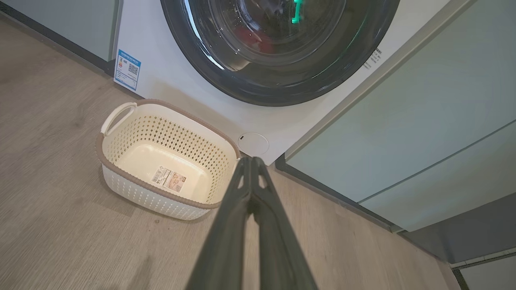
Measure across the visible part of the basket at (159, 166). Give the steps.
Real size ≈ 25.2 cm
Endpoints: (143, 206), (183, 111)
Apparent size = √((183 − 143)² + (206 − 111)²) = 103 px
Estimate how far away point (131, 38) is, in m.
0.518
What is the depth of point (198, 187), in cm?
57.6
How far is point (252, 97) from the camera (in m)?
0.529
